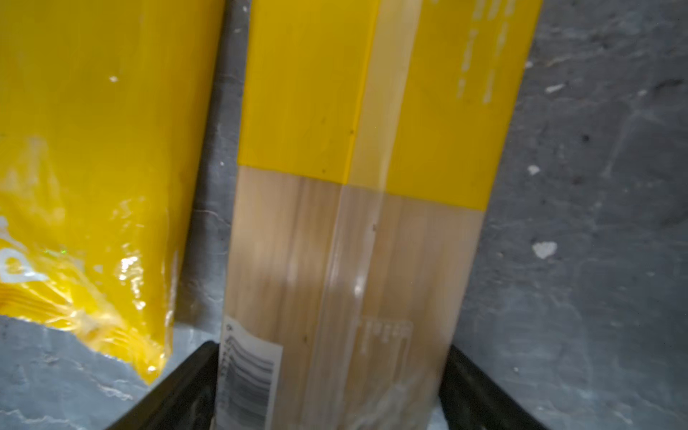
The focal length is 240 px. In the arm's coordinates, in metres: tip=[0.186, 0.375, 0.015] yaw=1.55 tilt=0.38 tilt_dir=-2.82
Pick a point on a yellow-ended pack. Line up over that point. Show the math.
Yellow-ended pack: pixel (106, 67)
Spot straight below the gripper: (326, 352)
Offset right in the image ≈ -0.061 m
Offset up in the image ≈ 0.093 m
Image right, in the arm's axes = (cos(yaw), sin(yaw)) = (cos(1.55), sin(1.55)) = (0.021, 1.000)
Image up, in the arm's axes = (-sin(yaw), cos(yaw)) = (-1.000, 0.021)
Move = offset right * image right + offset up * image up = -0.061 * (0.021, 1.000) + 0.093 * (-1.000, 0.021) = (-0.094, -0.059) m
New position = tip + move = (0.186, 0.375) + (-0.094, -0.059) = (0.092, 0.316) m
Distance to move = sqrt((-0.094)^2 + (-0.059)^2) = 0.111 m
Already lined up (within 0.02 m)? 0.111 >= 0.02, so no
